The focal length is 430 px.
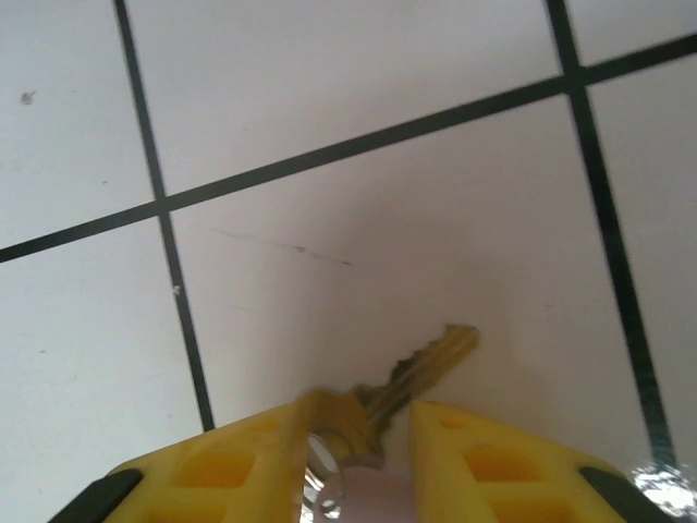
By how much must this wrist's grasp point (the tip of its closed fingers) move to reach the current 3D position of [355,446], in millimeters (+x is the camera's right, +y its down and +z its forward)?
(0, 8, 7)

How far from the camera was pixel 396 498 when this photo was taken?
0.320ft

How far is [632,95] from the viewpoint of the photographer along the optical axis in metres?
0.082

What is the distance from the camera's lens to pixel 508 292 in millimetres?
90

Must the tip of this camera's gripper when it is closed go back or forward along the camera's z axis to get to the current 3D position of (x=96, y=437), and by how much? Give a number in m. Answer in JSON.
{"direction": "forward", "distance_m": 0.027}

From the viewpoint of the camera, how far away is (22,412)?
0.417ft

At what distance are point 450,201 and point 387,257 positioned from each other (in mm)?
18

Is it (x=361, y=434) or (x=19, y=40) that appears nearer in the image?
(x=361, y=434)

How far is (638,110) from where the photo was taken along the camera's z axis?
0.082 meters

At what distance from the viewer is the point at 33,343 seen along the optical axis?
0.125 m

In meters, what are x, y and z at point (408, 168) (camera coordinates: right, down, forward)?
(0.013, -0.021, 0.094)

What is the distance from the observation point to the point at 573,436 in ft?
0.287

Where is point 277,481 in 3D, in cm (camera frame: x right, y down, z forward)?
(-1.0, 3.2, 6.3)

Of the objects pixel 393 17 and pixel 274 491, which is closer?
pixel 274 491

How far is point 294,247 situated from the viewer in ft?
0.335

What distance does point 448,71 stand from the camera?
0.091 meters

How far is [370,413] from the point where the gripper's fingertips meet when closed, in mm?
7

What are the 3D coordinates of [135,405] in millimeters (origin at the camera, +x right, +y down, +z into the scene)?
(-58, 38, 116)

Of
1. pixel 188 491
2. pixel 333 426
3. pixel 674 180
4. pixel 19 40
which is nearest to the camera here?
pixel 188 491

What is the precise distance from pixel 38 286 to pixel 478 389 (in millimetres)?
124

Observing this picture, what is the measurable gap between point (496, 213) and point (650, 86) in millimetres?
37

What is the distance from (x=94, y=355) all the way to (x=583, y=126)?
0.438ft

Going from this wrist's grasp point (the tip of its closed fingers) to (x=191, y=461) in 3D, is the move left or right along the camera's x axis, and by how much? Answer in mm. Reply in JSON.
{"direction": "left", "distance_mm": 27}

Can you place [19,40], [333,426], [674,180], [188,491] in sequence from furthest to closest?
[19,40]
[333,426]
[674,180]
[188,491]

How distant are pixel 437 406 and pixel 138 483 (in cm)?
5.3

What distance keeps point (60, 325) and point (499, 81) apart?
131 millimetres

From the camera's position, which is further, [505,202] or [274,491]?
[505,202]
